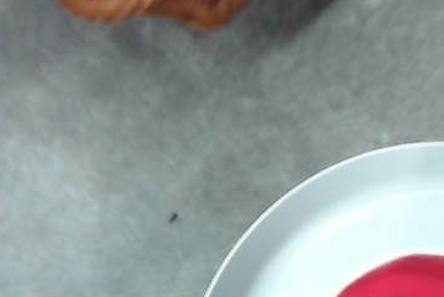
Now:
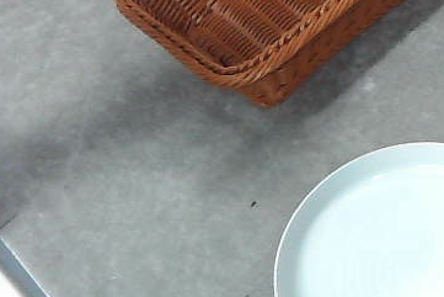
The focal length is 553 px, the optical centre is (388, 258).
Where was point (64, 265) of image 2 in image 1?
out of view
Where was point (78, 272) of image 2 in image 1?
out of view
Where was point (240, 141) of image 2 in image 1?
[160, 94]
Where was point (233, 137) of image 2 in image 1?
[150, 86]
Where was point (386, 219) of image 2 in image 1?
hidden
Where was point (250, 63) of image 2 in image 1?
out of view
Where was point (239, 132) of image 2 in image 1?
[159, 78]
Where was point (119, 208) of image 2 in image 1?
out of view
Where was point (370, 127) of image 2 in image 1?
[371, 83]
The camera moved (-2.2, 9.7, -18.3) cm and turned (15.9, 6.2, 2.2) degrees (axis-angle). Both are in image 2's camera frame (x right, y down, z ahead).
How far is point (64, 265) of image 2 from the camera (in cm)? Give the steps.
Match in image 1: out of view, so can't triangulate
Depth by eye ≈ 42.7 cm
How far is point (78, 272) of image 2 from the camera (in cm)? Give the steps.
Match in image 1: out of view, so can't triangulate
Depth by eye ≈ 42.1 cm
